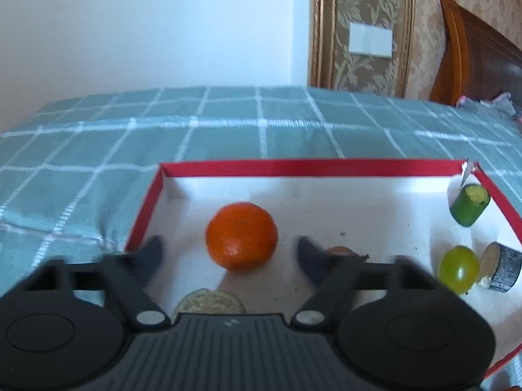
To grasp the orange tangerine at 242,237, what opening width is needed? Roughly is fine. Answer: 0.04 m
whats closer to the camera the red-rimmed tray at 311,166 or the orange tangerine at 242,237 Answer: the orange tangerine
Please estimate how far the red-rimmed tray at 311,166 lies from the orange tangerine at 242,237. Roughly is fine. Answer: 0.10 m
